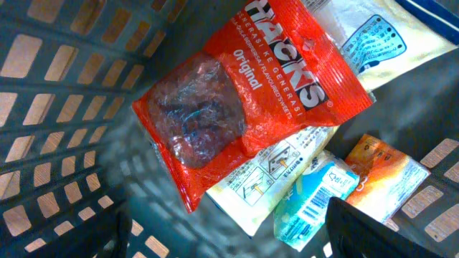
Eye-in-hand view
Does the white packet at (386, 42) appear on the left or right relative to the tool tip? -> Right.
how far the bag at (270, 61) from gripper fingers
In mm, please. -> 104 millimeters.
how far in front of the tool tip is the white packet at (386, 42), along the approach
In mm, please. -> 88 millimeters.
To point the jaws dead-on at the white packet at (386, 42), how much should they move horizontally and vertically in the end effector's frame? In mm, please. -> Right by 101 millimeters, then up by 57 millimeters.
